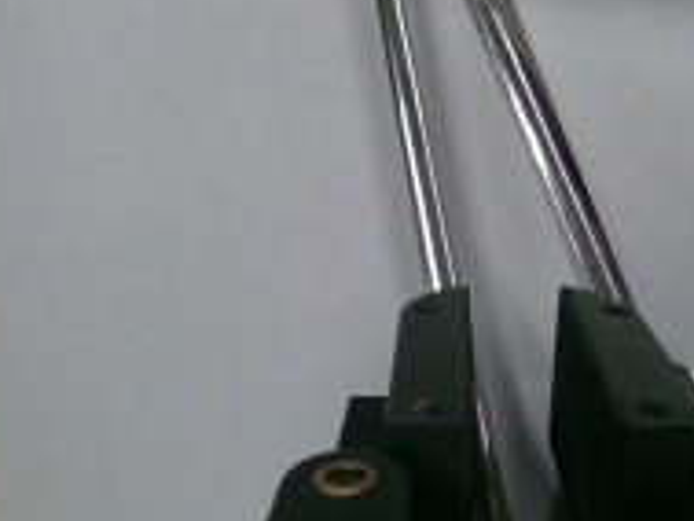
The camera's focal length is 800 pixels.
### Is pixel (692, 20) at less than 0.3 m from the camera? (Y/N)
Y

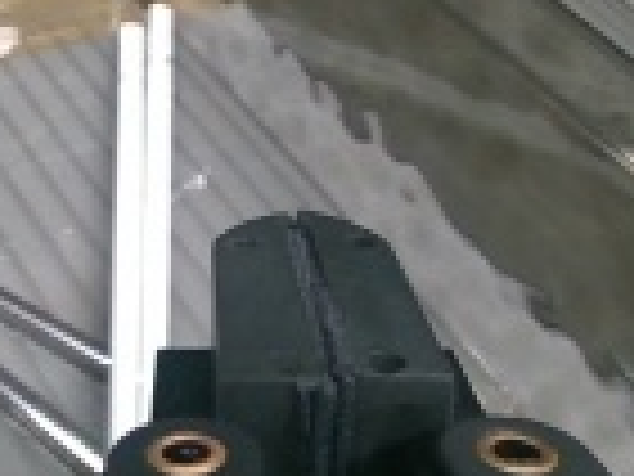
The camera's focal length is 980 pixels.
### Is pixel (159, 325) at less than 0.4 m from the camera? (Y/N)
Y

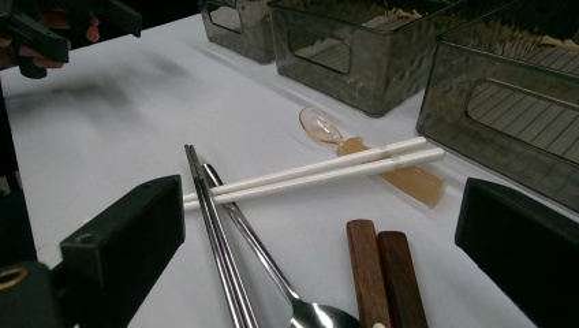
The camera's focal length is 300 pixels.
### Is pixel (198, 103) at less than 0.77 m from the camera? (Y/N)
Y

